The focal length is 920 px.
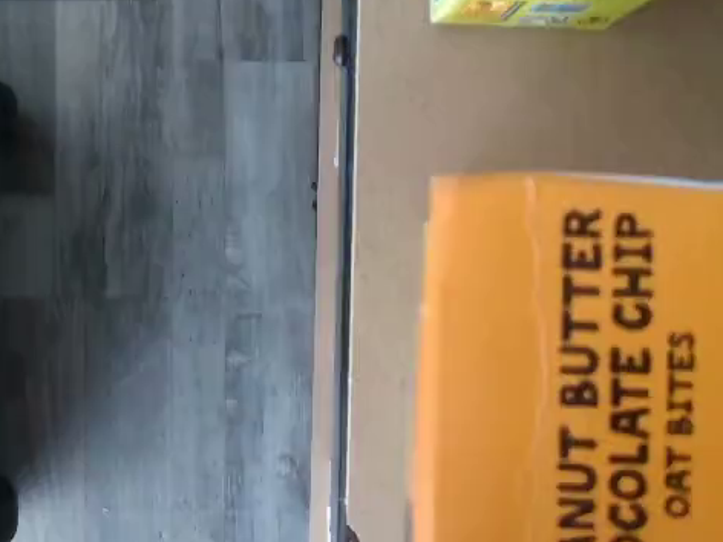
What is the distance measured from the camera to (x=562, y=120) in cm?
25.4

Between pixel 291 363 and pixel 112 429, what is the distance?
19.7 centimetres

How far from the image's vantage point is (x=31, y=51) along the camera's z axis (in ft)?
3.112

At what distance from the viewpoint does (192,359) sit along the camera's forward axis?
95.8cm

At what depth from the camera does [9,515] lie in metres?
0.853

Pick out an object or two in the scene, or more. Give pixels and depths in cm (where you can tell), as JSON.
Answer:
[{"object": "grey floor", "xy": [153, 267], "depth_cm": 95.6}, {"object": "orange box", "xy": [611, 404]}]

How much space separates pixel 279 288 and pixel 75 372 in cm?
22.7

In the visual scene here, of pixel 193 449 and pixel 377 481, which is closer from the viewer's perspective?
pixel 377 481

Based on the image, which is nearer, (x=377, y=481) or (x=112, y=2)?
(x=377, y=481)

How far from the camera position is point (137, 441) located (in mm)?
957

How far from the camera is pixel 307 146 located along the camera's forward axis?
0.959m

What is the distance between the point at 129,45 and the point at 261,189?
0.200m

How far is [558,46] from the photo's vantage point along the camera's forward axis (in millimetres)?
253

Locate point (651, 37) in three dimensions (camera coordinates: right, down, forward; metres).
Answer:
(0.079, -0.064, 0.254)

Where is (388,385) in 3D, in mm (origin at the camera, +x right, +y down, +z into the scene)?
(7, 31, 252)

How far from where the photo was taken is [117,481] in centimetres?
95.7

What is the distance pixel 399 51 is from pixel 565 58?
46 millimetres
